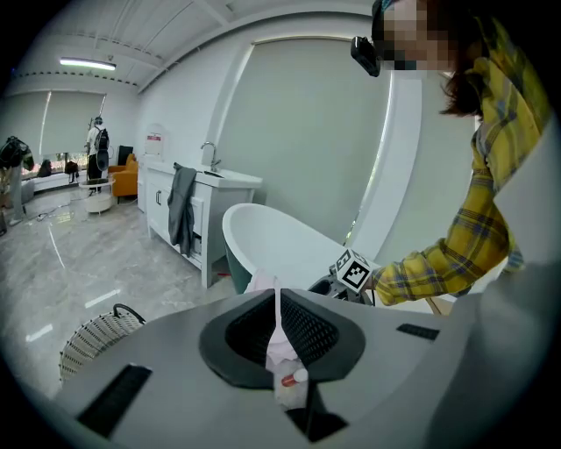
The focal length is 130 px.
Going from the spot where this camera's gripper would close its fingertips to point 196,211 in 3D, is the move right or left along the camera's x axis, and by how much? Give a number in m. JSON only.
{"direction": "left", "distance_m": 0.482}

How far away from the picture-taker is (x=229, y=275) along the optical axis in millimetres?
1074

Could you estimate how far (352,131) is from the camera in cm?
82.6

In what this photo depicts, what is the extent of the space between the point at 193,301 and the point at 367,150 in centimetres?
167.2

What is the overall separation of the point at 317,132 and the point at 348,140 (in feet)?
0.83

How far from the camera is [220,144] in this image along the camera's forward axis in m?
1.26

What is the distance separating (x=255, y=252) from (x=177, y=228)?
0.50 metres

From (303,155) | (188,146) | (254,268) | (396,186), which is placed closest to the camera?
(254,268)

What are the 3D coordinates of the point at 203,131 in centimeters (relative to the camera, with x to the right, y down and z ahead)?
(-79.0, -100.0, 112.9)

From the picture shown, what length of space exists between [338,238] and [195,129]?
189.4cm

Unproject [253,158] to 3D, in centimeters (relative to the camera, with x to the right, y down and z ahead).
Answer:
(-23.1, -64.1, 116.8)

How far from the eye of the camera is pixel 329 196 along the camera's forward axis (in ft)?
3.33

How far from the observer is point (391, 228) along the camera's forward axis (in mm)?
887

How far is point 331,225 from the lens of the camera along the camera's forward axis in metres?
1.06

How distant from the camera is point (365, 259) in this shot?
2.823 ft

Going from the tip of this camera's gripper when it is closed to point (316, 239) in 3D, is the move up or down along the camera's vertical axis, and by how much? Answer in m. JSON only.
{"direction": "down", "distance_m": 0.049}

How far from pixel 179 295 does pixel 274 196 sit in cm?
108.9

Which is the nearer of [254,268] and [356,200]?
[254,268]

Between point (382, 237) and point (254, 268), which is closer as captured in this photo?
point (254, 268)

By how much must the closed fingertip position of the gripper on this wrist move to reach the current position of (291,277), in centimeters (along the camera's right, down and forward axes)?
(9.1, 33.3, 83.6)

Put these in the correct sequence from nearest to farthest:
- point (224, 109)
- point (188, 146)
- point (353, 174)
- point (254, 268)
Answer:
point (254, 268) → point (353, 174) → point (224, 109) → point (188, 146)

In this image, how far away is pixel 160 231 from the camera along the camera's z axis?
0.97 metres

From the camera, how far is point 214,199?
26.52 inches

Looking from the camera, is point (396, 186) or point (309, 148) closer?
point (396, 186)

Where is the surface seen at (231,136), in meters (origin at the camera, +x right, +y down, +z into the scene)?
(-0.485, -0.940, 1.196)

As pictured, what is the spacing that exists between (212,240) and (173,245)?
276 millimetres

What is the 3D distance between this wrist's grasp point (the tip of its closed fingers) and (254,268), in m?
0.25
